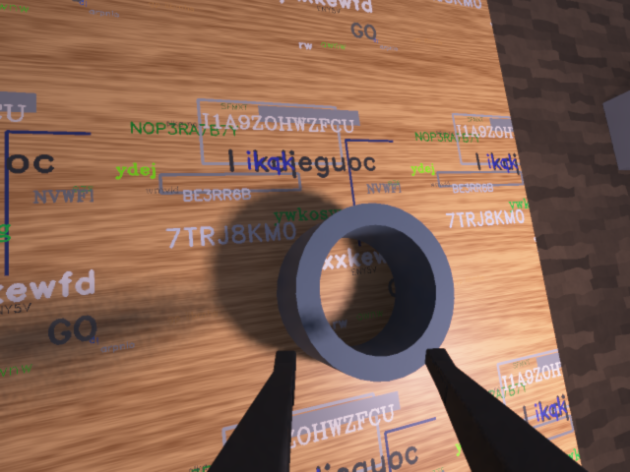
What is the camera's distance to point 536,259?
12.44 inches

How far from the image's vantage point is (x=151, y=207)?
22.2 centimetres

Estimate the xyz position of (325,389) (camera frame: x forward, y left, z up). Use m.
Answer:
(0.238, -0.007, -0.102)

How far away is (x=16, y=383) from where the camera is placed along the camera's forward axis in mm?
187

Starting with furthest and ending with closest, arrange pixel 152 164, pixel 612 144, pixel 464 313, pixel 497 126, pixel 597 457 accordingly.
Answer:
pixel 612 144, pixel 597 457, pixel 497 126, pixel 464 313, pixel 152 164

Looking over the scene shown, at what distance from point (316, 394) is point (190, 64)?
0.238m

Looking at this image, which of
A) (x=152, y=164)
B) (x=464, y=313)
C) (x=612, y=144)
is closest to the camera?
(x=152, y=164)

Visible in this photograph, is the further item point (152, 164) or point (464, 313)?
point (464, 313)

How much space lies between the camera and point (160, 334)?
0.212m

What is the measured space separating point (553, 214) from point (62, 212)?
1.609 meters

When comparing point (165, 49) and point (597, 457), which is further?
point (597, 457)

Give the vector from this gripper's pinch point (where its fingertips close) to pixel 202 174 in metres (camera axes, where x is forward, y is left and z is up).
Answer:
(0.074, 0.095, 0.095)

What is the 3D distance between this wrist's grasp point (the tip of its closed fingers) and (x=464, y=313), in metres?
0.154

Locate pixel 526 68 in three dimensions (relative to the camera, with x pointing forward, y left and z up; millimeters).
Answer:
(1493, -876, 697)

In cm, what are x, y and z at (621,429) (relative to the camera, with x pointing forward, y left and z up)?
(132.7, -113.2, -71.4)

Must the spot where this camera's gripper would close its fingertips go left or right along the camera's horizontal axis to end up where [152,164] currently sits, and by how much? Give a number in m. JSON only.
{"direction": "left", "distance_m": 0.123}

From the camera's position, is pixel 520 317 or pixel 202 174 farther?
pixel 520 317

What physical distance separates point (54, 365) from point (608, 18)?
2472mm

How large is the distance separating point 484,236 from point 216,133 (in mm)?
228

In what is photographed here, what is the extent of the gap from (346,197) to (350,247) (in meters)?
0.038

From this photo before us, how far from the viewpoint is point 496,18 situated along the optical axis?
148.7 cm

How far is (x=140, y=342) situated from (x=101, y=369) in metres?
0.023

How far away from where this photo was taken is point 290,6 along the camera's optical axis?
0.916ft

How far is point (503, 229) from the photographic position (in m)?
0.309

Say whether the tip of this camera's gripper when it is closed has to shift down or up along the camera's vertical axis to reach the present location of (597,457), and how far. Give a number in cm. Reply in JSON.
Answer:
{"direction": "down", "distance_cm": 72.8}

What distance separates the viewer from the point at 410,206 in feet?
0.930

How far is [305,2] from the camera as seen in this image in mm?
284
